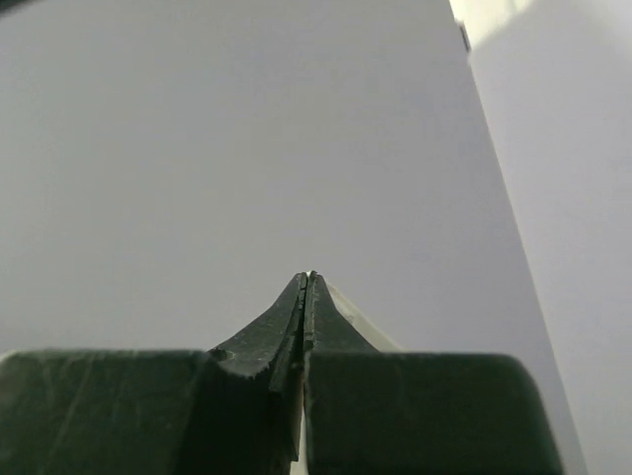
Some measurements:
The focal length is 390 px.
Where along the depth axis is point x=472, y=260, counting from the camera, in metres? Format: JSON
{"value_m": 0.668}
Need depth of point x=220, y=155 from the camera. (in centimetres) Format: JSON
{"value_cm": 62.7}
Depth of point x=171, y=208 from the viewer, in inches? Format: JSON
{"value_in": 25.0}
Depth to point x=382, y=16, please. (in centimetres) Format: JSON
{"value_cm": 60.4}
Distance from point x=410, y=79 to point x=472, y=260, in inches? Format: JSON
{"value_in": 12.5}
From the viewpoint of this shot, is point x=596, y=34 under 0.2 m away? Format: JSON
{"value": false}
